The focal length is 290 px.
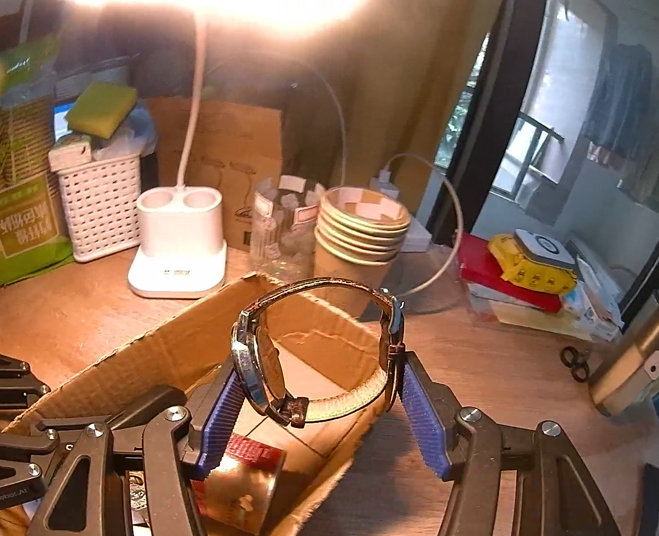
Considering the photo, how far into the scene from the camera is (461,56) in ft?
0.85

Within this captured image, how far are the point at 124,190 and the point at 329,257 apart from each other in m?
0.23

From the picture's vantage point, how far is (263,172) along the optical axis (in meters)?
0.28

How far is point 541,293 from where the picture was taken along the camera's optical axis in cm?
33.1

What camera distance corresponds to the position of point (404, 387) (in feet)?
0.34

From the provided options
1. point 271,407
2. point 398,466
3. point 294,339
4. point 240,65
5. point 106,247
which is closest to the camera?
point 271,407

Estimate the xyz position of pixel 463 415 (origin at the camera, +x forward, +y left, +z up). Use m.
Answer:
(0.073, -0.041, -0.044)

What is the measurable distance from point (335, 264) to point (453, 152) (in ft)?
1.33

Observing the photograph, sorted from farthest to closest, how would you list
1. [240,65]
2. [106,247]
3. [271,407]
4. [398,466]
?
[240,65], [106,247], [398,466], [271,407]

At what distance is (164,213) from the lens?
24.4 centimetres

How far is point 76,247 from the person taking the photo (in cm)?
23.6

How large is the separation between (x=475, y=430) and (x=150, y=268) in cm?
30.0

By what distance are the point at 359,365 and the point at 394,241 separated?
0.310ft

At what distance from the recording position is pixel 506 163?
6.372 feet

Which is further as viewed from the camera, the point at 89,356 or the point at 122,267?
the point at 122,267

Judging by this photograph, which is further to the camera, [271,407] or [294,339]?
[294,339]

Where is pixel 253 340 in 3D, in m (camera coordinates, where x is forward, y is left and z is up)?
(0.102, 0.028, -0.026)

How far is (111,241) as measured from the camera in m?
0.27

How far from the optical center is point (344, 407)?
0.10m

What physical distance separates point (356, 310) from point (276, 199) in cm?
13.0

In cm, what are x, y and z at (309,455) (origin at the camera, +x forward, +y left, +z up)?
(16.8, 1.3, -12.6)

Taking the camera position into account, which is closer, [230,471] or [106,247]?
[230,471]

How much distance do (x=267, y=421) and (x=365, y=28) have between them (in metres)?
0.42
